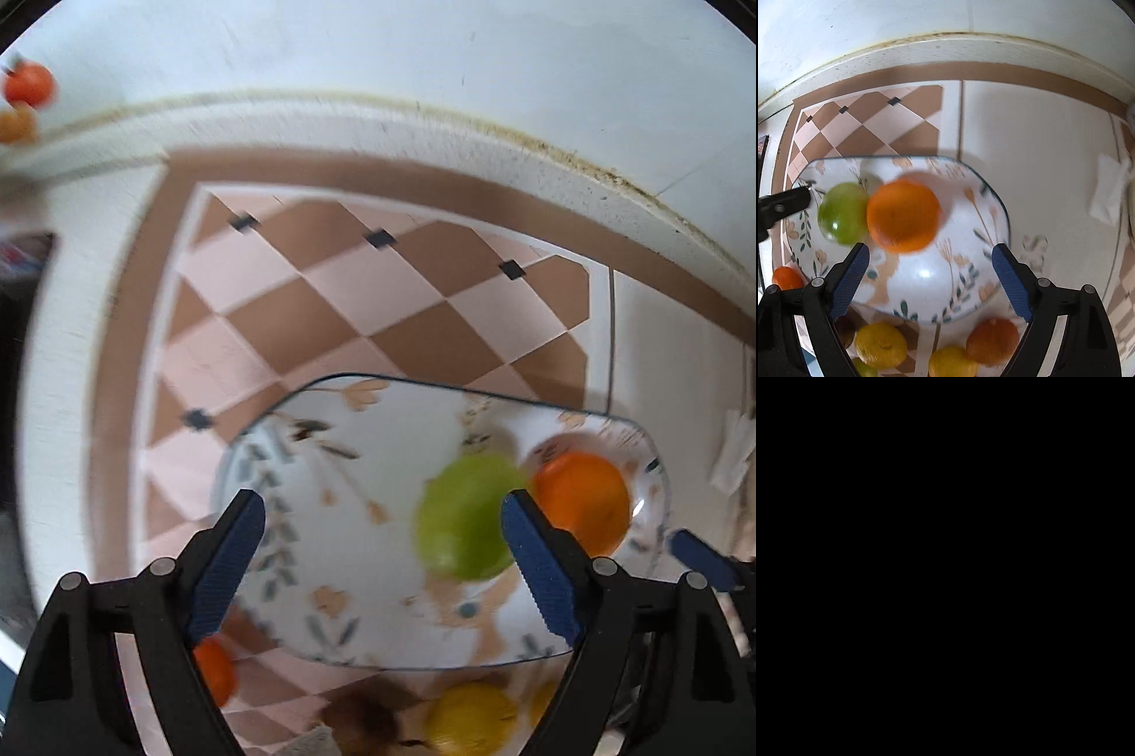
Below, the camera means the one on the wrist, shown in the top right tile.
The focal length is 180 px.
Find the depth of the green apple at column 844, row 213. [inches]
Roughly 5.3 inches
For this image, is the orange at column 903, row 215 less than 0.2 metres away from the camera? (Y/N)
Y
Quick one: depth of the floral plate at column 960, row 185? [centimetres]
Roughly 15.9 centimetres
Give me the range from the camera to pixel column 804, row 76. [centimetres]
Roughly 18.6 centimetres
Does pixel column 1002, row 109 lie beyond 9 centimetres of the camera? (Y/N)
Y
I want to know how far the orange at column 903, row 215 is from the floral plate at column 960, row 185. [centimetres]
Roughly 6.0 centimetres
